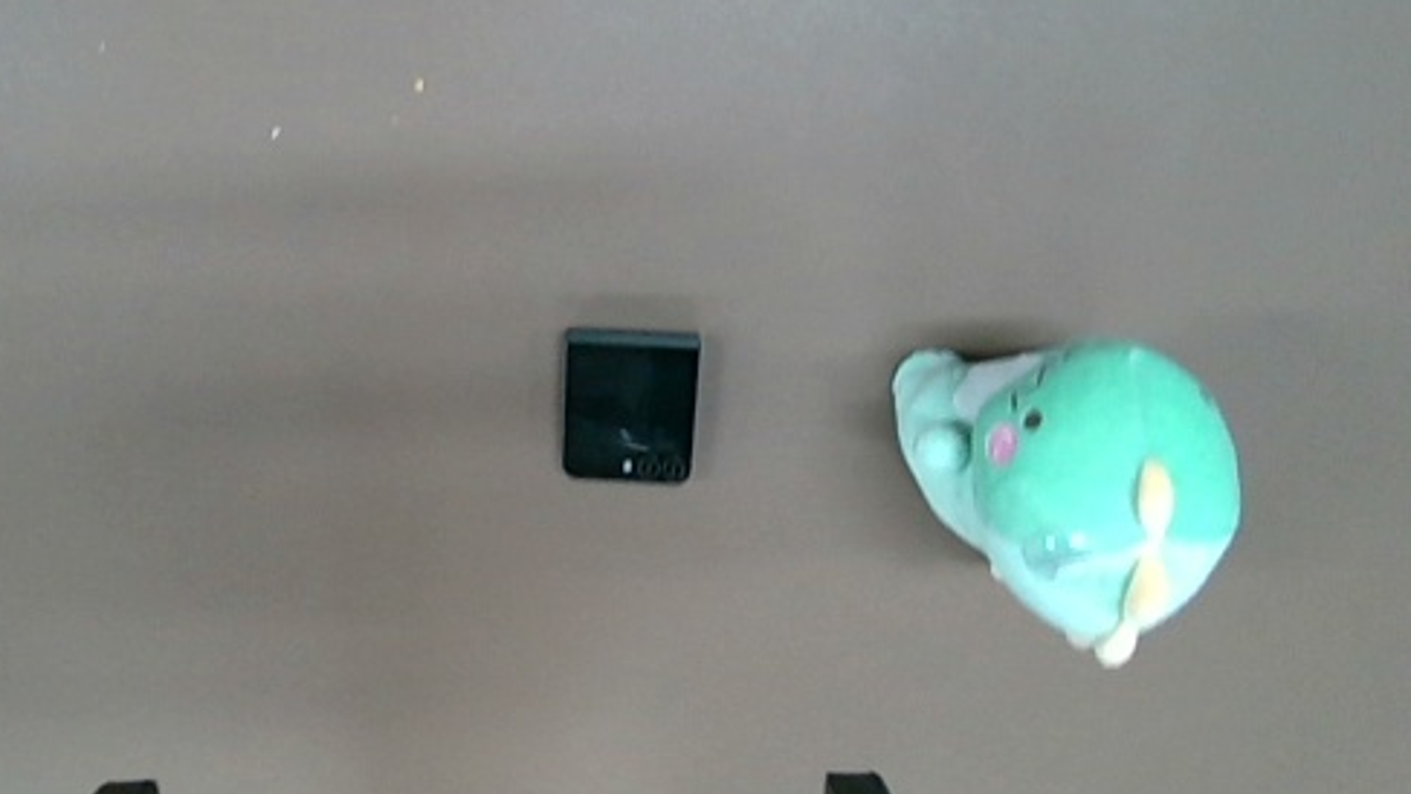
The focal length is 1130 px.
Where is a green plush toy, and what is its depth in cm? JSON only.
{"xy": [1079, 491], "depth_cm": 44.0}
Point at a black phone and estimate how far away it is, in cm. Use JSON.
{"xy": [633, 404], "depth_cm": 60.8}
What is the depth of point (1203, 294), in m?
0.579
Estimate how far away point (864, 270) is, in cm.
58.8
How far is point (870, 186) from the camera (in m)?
0.575
